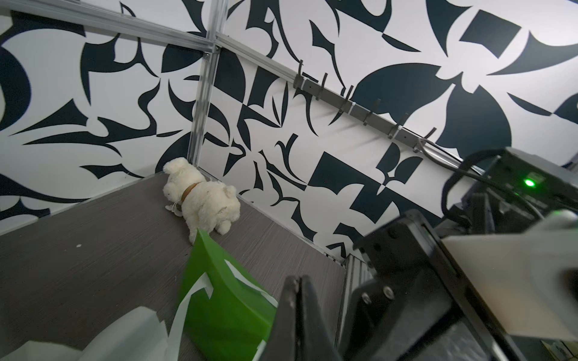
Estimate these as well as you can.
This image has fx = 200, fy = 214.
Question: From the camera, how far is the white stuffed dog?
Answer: Roughly 537 millimetres.

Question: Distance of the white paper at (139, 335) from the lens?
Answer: Roughly 184 millimetres.

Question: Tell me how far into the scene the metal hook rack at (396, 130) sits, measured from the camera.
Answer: Roughly 553 millimetres.

